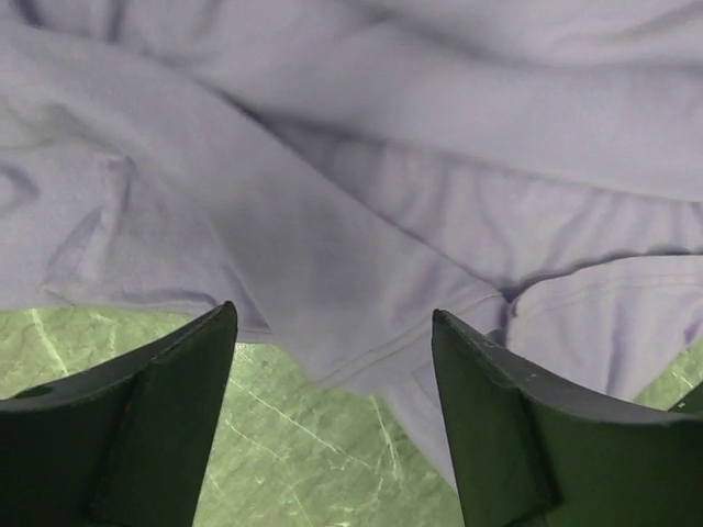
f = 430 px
[request] distance from camera to the spot at pixel (69, 509) (mm)?
[reply] Its depth is about 67 mm.
[request] Checking: how far is the spot at pixel (187, 481) from the spot at pixel (591, 79) (mm)?
[reply] They're about 267 mm apart.
[request] Range to the spot at pixel (583, 101) (mm)?
[reply] Estimated at 237 mm.
[request] The spot at pixel (445, 312) — depth (mm)?
[reply] Roughly 145 mm.
[request] Along the viewing direction, how far away is the spot at pixel (88, 148) (mm)?
[reply] I'd estimate 187 mm.
[request] Guess how far the spot at pixel (692, 159) is from the lens. Use mm.
[reply] That's 266 mm.
